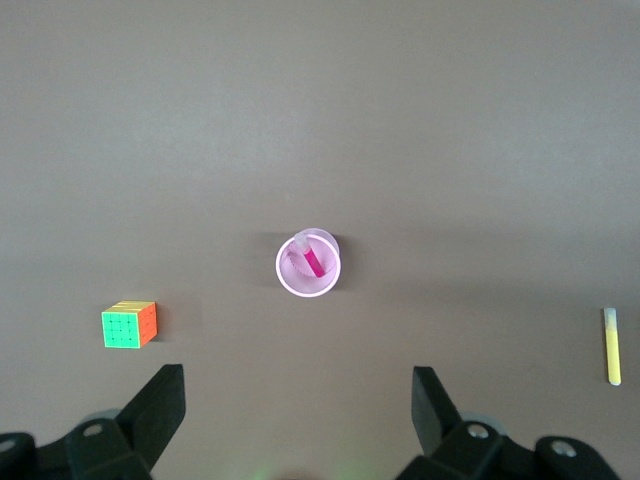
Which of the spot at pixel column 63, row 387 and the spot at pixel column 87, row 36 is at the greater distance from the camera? The spot at pixel column 63, row 387
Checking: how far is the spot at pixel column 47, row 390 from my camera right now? 27.6 in
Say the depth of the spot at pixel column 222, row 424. 27.2 in
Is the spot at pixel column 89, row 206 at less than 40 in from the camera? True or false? True
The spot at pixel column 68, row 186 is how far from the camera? 25.1 in
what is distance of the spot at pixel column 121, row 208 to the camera 25.2 in
